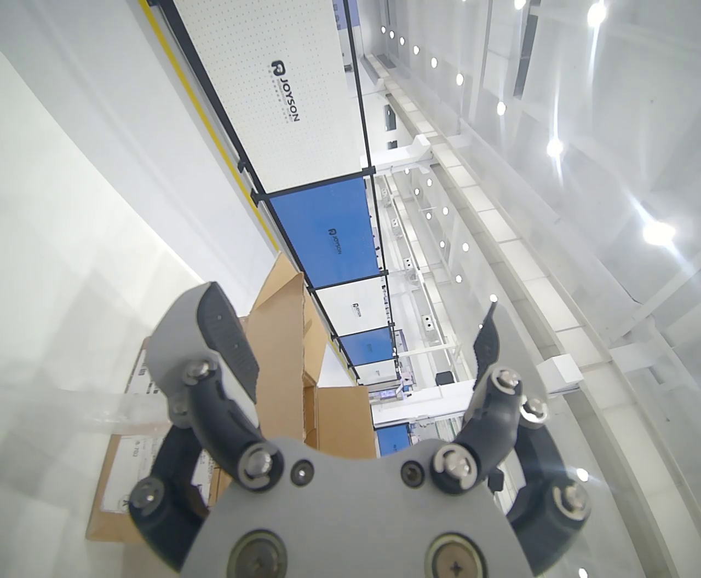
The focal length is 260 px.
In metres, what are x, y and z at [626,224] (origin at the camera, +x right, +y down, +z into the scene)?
(3.858, -0.923, 3.488)

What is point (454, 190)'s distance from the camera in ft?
22.587

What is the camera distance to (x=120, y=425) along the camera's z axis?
11.78 inches

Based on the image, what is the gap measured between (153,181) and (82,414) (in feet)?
4.455

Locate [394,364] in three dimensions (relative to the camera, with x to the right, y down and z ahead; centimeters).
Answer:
(72.0, 149.1, 513.7)

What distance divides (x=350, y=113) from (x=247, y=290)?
5.101 ft

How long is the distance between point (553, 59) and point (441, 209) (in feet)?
13.362

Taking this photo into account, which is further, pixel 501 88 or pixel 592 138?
pixel 501 88

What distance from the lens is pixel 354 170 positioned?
228.6cm

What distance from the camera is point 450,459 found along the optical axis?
0.057 metres

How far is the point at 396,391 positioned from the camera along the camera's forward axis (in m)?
6.201

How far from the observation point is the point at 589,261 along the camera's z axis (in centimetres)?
420.7

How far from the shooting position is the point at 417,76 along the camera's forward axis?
7.714 metres

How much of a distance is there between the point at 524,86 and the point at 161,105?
5.881 meters

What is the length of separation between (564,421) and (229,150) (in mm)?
6611

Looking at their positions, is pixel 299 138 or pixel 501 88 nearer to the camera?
pixel 299 138

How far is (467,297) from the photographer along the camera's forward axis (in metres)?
7.290

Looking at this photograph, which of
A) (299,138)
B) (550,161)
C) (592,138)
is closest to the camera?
(299,138)

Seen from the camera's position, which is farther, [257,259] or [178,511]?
[257,259]

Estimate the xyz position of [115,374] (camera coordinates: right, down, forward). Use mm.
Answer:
(-303, 107, 311)

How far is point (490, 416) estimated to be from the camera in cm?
7.1

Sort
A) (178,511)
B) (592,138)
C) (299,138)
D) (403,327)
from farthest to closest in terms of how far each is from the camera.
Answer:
(403,327) > (592,138) > (299,138) > (178,511)

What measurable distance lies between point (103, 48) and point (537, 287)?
6152 mm
